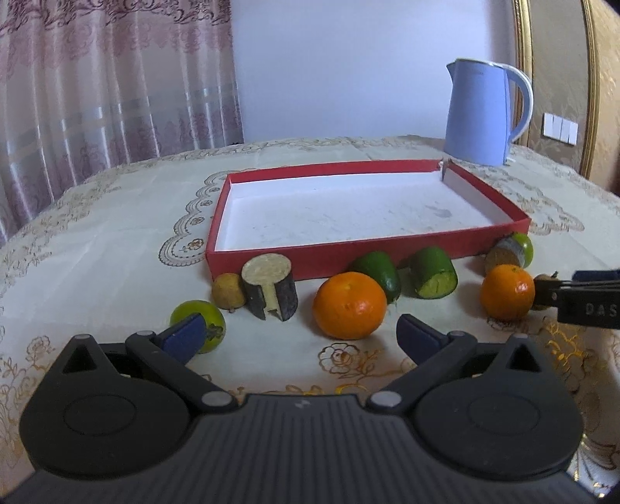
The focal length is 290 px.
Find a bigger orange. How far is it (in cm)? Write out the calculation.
Location: (349, 307)
Opposite edges: (312, 305), (386, 305)
Apparent size = 386 − 312 = 74 px
Actual size ≈ 4.6 cm
Distance from the camera = focal length × actual size / apparent size = 290 × 4.6 / 74 = 18.0 cm
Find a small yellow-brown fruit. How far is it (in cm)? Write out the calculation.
Location: (227, 291)
Opposite edges: (223, 273), (232, 312)
Apparent size = √((232 − 223)² + (312 − 273)²) = 40 px
Actual size ≈ 2.8 cm
Distance from the camera = focal length × actual size / apparent size = 290 × 2.8 / 40 = 20.3 cm
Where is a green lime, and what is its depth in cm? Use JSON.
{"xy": [522, 239], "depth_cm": 21.0}
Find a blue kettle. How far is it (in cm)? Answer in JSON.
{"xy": [481, 133], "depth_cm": 49.3}
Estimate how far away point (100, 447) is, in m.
0.036
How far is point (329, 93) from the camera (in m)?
1.129
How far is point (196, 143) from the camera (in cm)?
116.2
